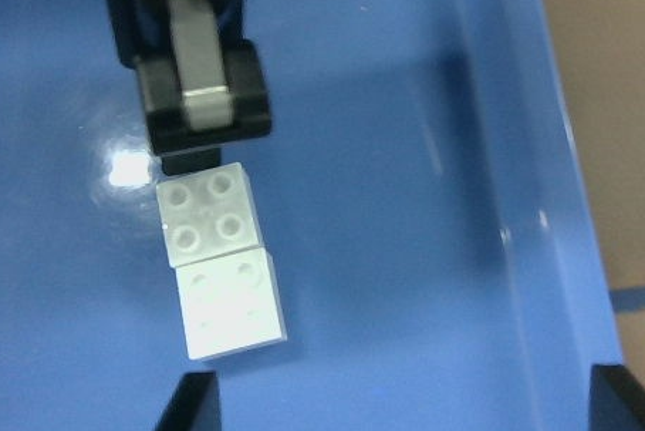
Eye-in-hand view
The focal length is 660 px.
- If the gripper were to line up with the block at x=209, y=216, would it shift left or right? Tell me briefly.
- Left, no doubt.
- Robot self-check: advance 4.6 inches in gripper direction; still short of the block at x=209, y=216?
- no
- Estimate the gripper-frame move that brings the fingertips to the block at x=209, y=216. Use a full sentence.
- You'd move 2.4 inches to the left, 1.0 inches up and 2.9 inches forward.
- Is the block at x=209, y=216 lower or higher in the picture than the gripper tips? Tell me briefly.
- The block at x=209, y=216 is higher in the picture.
